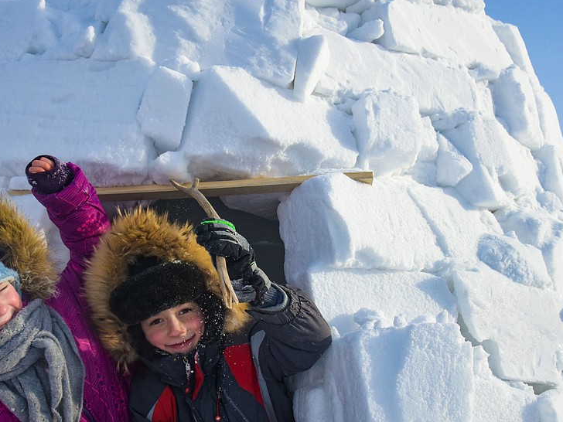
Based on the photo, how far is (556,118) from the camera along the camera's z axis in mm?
3289

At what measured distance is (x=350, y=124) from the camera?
8.24 ft

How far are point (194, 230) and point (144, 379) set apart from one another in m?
0.55

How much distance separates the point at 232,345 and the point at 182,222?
2.47ft

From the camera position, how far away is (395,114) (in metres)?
2.53

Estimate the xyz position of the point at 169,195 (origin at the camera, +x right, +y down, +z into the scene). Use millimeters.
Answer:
(-457, -59, 2346)

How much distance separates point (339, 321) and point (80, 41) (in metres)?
1.62

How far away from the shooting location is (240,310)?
1.79 meters

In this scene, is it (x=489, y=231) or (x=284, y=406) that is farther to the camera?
(x=489, y=231)

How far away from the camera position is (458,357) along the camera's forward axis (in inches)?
68.2

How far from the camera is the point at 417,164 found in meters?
2.60

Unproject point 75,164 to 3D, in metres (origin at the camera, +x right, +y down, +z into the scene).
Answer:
(-0.82, -0.18, 2.27)

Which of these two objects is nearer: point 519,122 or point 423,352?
point 423,352

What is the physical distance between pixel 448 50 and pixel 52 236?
2041mm

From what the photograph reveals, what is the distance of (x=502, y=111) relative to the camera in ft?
9.71

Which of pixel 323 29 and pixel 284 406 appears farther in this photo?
pixel 323 29

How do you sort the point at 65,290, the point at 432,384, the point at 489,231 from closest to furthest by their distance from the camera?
1. the point at 432,384
2. the point at 65,290
3. the point at 489,231

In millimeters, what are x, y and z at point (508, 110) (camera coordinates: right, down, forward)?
(1116, -491, 2948)

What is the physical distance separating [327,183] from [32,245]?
105 centimetres

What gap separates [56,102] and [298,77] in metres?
1.04

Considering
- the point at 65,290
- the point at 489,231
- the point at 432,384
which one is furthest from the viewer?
the point at 489,231

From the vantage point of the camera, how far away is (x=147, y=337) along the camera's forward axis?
185 centimetres

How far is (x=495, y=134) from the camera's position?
2717 millimetres
